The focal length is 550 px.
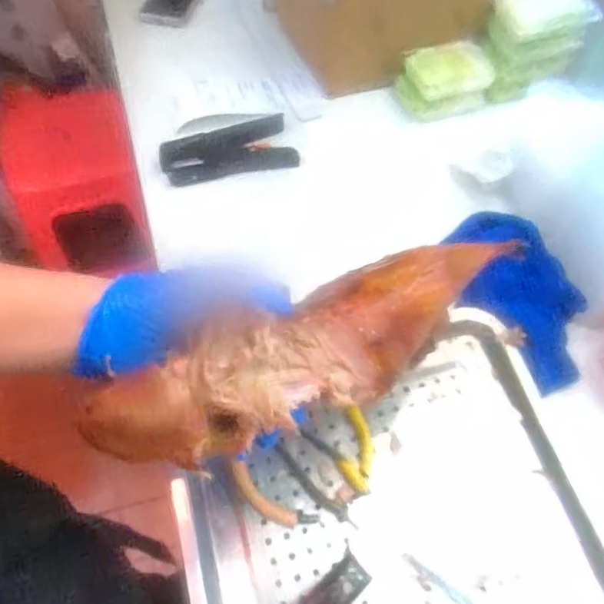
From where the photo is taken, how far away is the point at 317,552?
0.45 meters

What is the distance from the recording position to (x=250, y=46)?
85.7 cm

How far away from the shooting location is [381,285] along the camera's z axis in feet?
1.16

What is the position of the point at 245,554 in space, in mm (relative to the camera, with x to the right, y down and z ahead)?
(-47, 210, 454)

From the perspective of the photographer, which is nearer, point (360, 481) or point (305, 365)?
point (305, 365)

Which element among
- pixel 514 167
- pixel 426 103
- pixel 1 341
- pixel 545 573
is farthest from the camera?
pixel 426 103

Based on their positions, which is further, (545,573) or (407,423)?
(407,423)

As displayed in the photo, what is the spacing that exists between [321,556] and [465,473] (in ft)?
0.48

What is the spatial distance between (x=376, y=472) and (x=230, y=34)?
2.358 ft

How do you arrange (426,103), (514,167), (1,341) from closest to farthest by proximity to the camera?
1. (1,341)
2. (514,167)
3. (426,103)

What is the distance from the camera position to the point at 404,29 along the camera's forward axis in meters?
0.70

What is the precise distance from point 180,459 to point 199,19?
2.680 feet

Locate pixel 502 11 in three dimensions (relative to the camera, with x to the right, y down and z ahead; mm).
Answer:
(249, -362, 679)

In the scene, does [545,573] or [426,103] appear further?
[426,103]

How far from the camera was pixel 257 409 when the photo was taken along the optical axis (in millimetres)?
310

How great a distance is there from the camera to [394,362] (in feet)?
1.13

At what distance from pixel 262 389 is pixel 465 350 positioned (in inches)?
11.57

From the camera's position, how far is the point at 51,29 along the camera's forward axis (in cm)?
141.4

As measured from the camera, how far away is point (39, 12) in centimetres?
137.9

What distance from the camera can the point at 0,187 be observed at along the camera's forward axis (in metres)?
1.26

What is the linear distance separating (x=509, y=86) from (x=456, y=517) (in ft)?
1.87

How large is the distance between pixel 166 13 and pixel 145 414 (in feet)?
2.67

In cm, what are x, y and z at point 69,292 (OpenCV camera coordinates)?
(-14.2, -0.6, 33.2)
